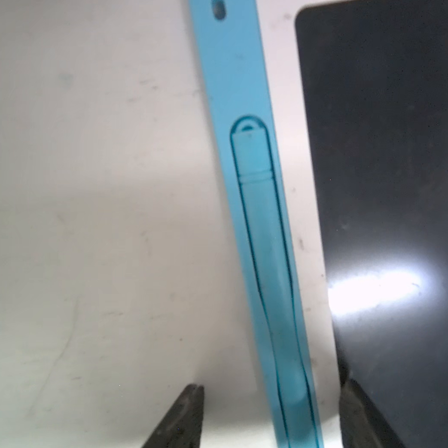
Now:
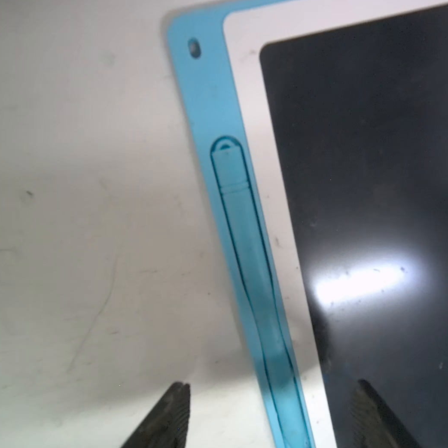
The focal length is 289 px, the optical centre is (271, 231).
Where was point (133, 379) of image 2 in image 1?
[101, 426]
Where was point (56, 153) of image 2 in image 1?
[8, 178]
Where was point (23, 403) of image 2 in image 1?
out of view
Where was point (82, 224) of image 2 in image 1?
[39, 257]
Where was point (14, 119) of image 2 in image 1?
out of view
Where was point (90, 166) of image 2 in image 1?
[47, 192]
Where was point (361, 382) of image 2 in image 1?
on the gripper
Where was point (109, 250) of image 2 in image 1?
[71, 286]
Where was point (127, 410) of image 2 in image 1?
out of view
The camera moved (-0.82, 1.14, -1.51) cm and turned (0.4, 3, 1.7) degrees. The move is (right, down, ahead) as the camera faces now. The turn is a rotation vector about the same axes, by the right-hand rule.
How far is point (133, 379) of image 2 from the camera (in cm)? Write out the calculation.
Same point in image 1: (101, 426)
Lens distortion: small, but non-square pixels can throw off triangulation
Depth by eye ≈ 10.7 cm
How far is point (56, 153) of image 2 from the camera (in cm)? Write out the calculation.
Same point in image 1: (8, 178)
Lens distortion: small, but non-square pixels can throw off triangulation
Depth by eye ≈ 8.7 cm
